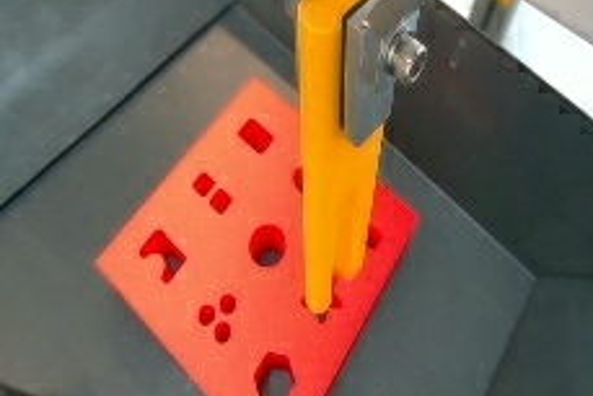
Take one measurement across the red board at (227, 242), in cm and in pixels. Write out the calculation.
Real span ≈ 22.7 cm
Endpoints: (161, 186), (349, 348)
Span in pixels = √((349 - 161)² + (348 - 186)²) = 248 px
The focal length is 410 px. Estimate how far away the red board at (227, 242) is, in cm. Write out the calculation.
Depth = focal length × real span / span in pixels = 410 × 22.7 / 248 = 37.5 cm
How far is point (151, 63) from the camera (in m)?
0.533
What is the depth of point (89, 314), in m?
0.414
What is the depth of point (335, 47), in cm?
13.1
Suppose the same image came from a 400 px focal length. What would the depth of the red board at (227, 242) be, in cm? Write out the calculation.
Depth = focal length × real span / span in pixels = 400 × 22.7 / 248 = 36.6 cm
